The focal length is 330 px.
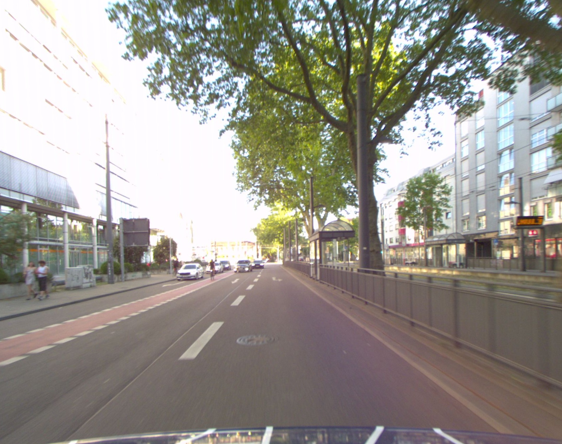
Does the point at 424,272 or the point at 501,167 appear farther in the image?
the point at 501,167

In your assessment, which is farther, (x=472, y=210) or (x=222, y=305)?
(x=472, y=210)

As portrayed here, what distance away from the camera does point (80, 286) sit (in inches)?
732

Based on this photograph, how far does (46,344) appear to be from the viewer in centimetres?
684

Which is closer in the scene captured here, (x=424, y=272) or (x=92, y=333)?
(x=92, y=333)

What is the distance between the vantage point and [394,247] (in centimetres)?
7340

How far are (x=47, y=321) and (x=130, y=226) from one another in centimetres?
1614

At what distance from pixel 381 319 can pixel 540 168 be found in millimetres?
39016

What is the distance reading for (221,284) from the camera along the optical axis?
2206 cm

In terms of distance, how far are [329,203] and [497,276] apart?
36.9ft

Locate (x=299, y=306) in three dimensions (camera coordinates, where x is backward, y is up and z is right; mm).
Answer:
(-10849, -2879, 602)

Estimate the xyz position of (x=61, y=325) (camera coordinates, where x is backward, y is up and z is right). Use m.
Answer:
(-9.11, -3.07, -6.52)

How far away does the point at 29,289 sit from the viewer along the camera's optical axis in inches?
544

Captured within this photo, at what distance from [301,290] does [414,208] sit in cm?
2589

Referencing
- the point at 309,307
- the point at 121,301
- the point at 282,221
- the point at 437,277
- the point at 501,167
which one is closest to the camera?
the point at 309,307

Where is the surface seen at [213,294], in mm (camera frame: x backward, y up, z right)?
(-15714, -3612, -3368)

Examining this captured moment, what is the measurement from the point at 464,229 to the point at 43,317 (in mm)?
51580

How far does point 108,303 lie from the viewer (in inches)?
553

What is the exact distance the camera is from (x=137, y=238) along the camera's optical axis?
25.0 meters

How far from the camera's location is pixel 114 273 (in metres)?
23.7

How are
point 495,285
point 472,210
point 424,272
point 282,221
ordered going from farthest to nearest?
point 282,221 > point 472,210 > point 424,272 > point 495,285

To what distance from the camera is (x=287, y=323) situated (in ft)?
26.1

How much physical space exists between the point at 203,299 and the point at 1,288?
8.79 metres
